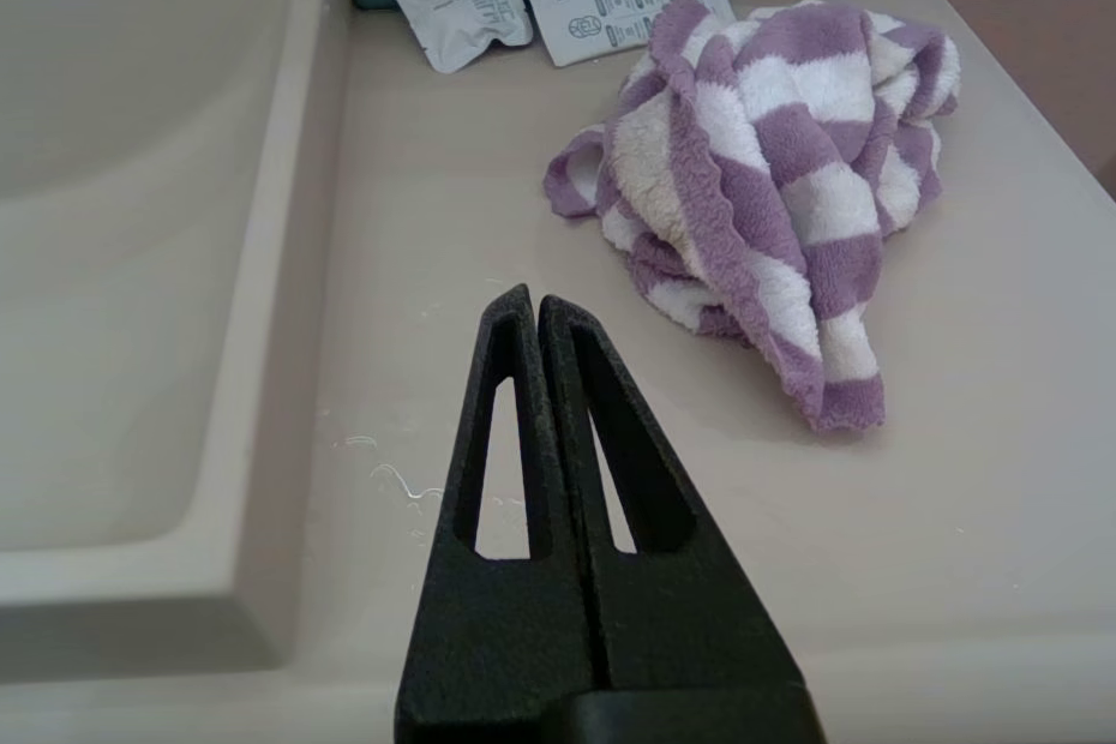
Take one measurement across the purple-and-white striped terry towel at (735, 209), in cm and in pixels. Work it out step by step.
Actual size: about 13.4 cm
Endpoints: (705, 334), (786, 8)
Size in pixels = sqrt((786 - 705)^2 + (334 - 8)^2) = 336 px
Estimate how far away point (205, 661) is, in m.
0.238
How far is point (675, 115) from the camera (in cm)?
29.0
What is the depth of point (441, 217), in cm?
36.7
